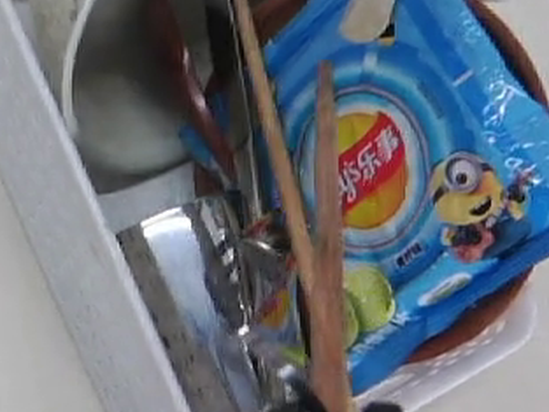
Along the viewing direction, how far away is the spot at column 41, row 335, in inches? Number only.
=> 12.8
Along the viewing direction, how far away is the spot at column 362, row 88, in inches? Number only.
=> 11.9
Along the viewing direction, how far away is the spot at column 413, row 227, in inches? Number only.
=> 11.4
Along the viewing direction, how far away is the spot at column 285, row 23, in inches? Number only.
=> 13.2
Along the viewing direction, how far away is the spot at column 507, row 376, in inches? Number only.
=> 16.4
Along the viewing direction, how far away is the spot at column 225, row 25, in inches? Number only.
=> 12.5
